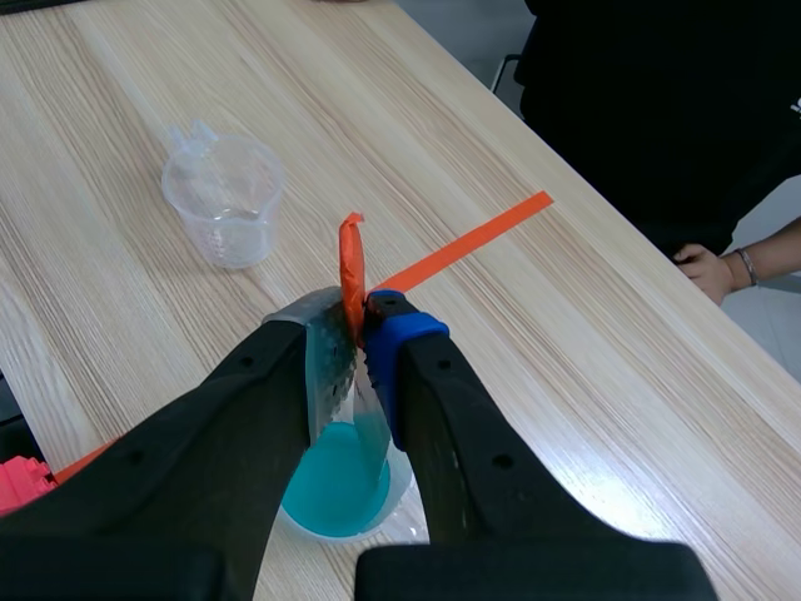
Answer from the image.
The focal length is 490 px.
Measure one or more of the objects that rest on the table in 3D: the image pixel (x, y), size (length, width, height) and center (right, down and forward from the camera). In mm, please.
clear plastic measuring cup: [225, 190]; [182, 98, 85]; [-155, -119, 449] mm

